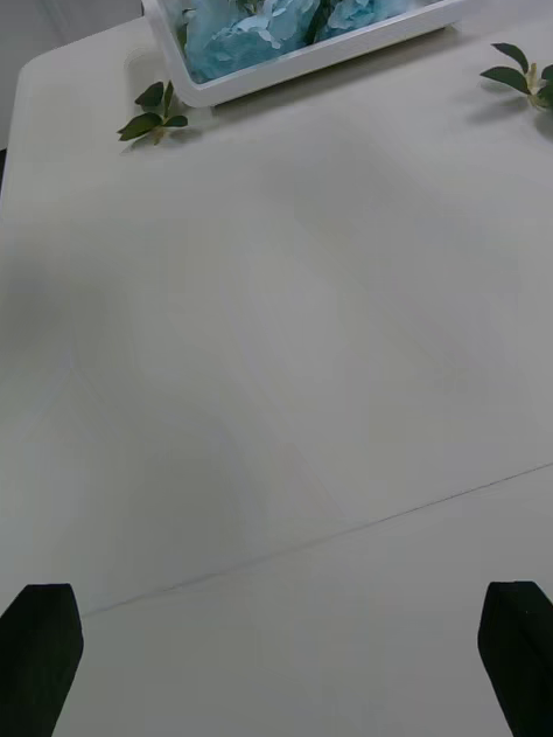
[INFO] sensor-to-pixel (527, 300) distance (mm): 319
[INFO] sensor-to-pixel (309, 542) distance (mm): 261
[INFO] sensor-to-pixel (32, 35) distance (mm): 1760
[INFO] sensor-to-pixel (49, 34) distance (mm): 1771
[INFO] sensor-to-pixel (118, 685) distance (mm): 241
